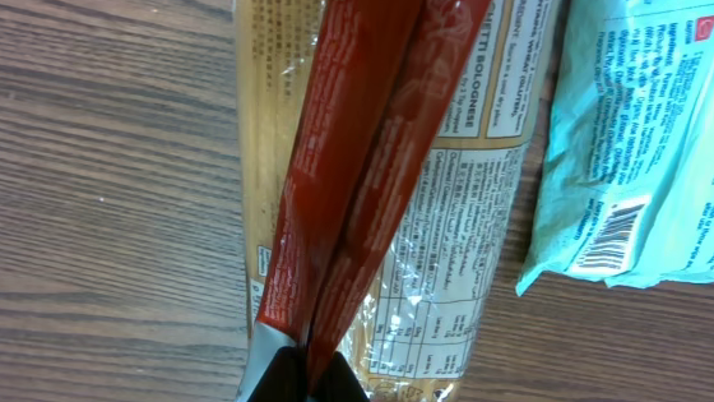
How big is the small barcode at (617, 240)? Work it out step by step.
Actual size ≈ 2.7 cm
Endpoints: (596, 273), (645, 199)
Size in pixels = √((645 - 596)² + (273 - 199)²) = 89 px
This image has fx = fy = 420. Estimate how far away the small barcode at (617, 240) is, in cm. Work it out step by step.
Distance from the camera = focal length · actual size / size in pixels = 420 · 2.7 / 89 = 12.7 cm
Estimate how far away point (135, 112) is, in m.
0.142
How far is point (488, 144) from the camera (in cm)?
10.3
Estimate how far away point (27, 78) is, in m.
0.140
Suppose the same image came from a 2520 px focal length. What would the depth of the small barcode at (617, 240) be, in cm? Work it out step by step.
Distance from the camera = focal length · actual size / size in pixels = 2520 · 2.7 / 89 = 76.4 cm
